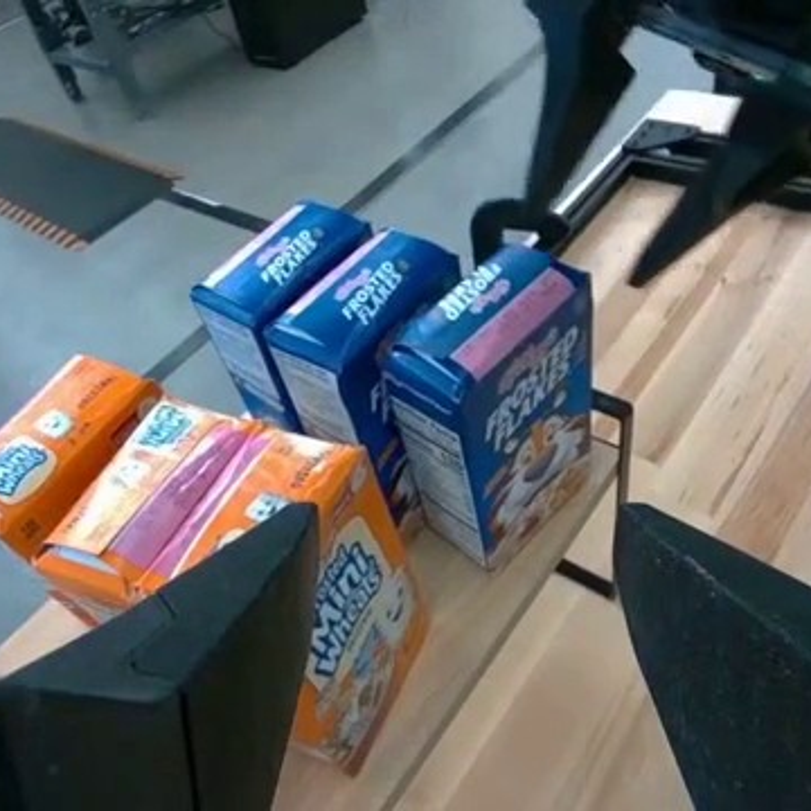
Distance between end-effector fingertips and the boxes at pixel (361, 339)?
159 mm
